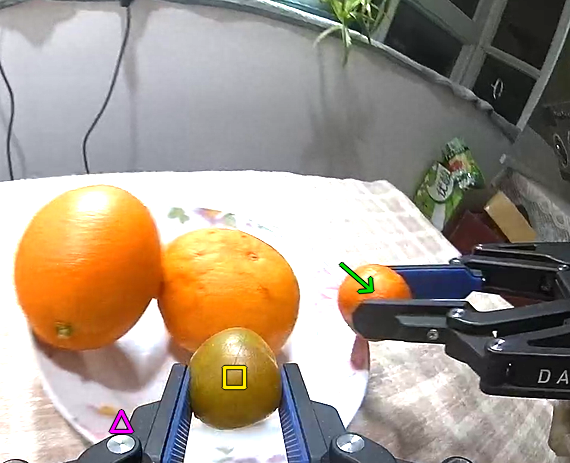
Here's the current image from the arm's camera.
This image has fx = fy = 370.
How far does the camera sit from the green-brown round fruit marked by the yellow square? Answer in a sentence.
Seen from the camera, the green-brown round fruit marked by the yellow square lies at a depth of 9.8 centimeters.
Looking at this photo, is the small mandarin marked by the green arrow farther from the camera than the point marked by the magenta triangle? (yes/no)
Yes.
